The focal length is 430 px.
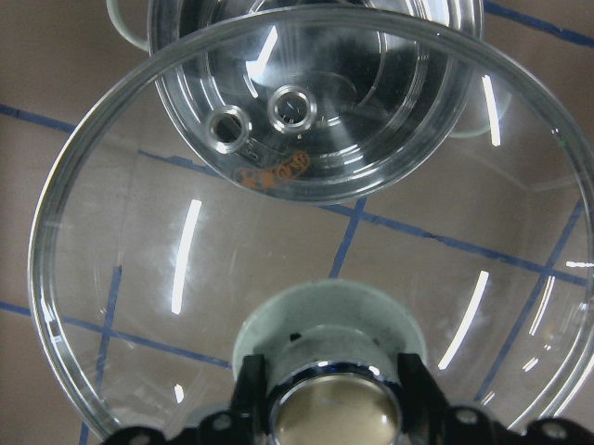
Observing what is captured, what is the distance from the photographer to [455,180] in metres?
0.47

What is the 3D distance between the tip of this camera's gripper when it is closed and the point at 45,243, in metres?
0.13

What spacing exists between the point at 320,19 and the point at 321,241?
350 mm

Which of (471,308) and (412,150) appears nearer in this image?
(412,150)

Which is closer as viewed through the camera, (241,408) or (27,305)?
(241,408)

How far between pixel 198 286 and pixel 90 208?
0.14 meters

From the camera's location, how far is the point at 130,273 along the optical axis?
496mm

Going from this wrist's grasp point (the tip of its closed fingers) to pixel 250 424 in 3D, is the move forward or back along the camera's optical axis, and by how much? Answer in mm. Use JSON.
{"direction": "back", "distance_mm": 45}

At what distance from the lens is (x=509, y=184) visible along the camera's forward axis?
46.7cm

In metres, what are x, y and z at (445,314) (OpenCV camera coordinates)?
(0.173, 0.109, 0.510)

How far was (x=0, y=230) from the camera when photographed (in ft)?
1.64

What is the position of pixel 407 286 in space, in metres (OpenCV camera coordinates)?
(0.128, 0.075, 0.505)

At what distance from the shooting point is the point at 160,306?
512 mm

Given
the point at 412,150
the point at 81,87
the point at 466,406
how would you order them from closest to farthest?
the point at 466,406
the point at 412,150
the point at 81,87

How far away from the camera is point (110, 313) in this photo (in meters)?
0.51

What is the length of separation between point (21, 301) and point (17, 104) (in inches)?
9.35

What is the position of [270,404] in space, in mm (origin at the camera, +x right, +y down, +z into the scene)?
(-9, 55, 131)

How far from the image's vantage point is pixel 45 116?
0.46 metres

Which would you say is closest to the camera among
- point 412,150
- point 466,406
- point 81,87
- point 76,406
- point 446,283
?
point 466,406

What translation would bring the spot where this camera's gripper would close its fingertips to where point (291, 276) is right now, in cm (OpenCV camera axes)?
(-2.0, 0.6, 34.6)

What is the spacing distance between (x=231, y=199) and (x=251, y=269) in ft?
0.28

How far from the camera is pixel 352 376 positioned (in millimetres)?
130

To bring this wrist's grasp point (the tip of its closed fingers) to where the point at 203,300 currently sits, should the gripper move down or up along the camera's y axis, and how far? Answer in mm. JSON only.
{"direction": "down", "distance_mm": 35}

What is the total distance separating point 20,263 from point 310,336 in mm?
496

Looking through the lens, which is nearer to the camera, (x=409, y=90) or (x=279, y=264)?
(x=409, y=90)

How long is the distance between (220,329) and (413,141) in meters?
0.32

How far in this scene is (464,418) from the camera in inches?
4.28
